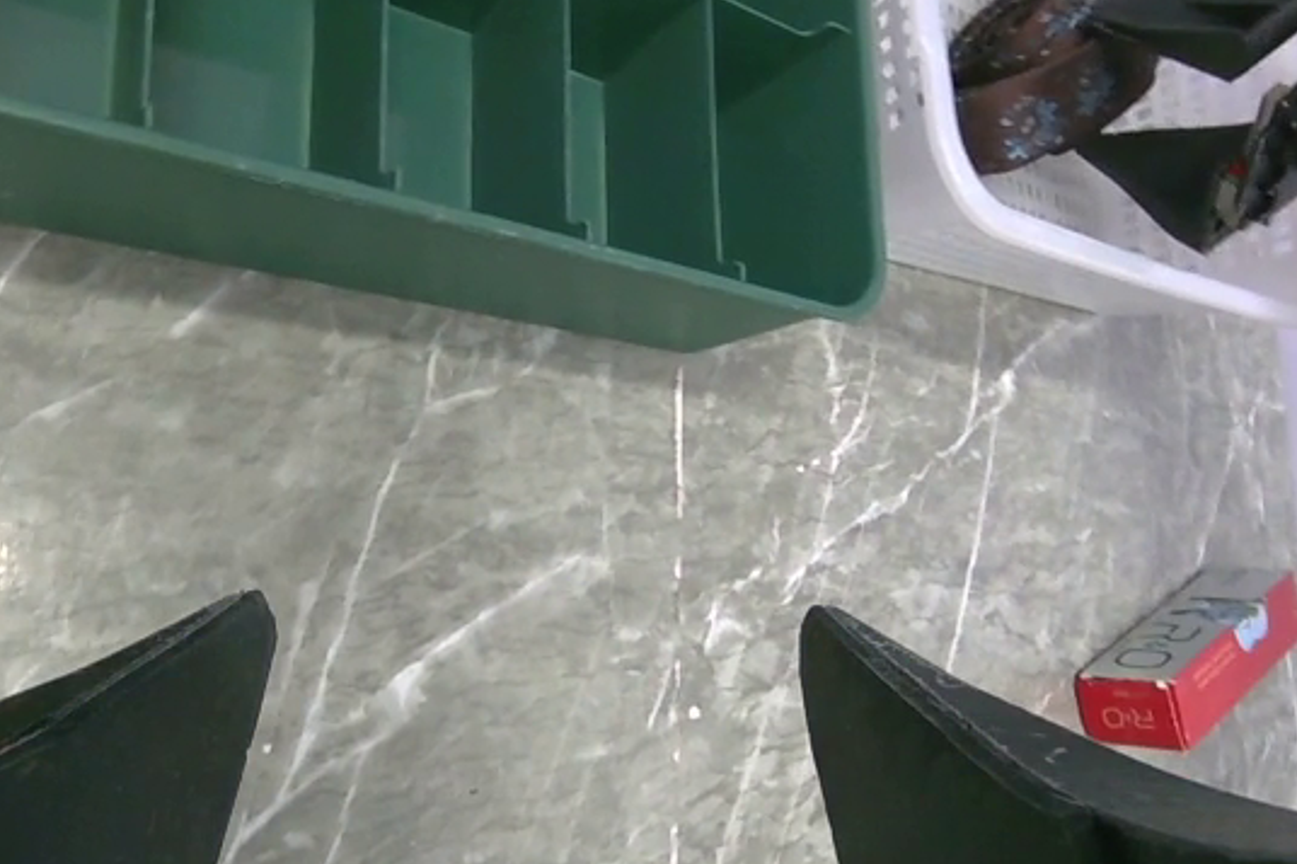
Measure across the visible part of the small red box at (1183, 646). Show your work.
True size ≈ 6.7 cm
Edge pixels: (1153, 610), (1232, 705)
Apparent size = √((1232 - 1153)² + (705 - 610)²) = 124 px
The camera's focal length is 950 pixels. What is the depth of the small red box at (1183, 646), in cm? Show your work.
Distance = focal length · true size / apparent size = 950 · 6.7 / 124 = 51.3 cm
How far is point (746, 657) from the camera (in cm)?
38.8
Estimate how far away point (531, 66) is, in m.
0.308
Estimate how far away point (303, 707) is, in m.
0.289
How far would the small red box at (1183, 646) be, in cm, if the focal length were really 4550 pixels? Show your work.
Distance = focal length · true size / apparent size = 4550 · 6.7 / 124 = 245.8 cm
